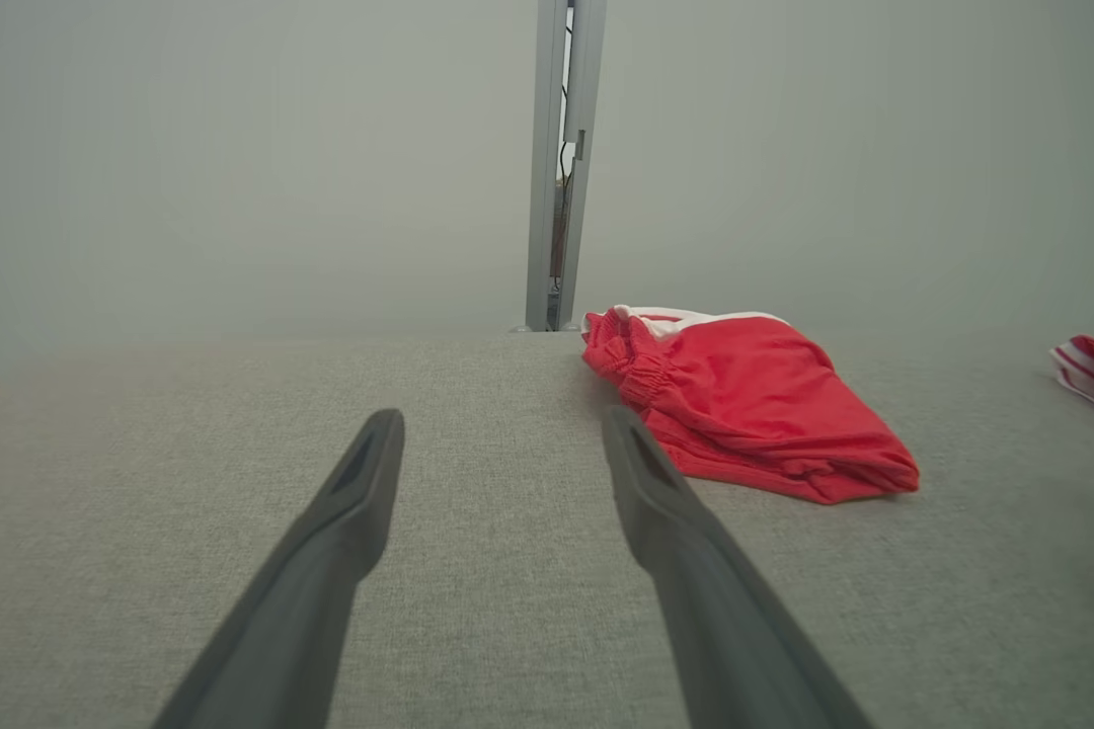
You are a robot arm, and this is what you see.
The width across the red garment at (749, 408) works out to 6 in.
